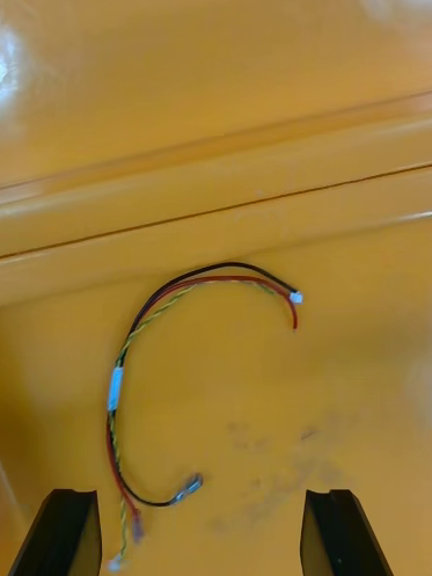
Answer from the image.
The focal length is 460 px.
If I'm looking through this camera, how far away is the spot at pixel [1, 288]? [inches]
I'd say 5.6 inches.
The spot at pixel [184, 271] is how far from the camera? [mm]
Approximately 209 millimeters.
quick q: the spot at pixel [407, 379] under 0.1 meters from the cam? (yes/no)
No
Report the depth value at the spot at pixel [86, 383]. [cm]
Somewhere near 22.5 centimeters.
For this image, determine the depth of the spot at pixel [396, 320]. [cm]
The camera is 21.9 centimeters from the spot at pixel [396, 320].
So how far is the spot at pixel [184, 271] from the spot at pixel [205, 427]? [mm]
Around 83 millimeters, point to point.
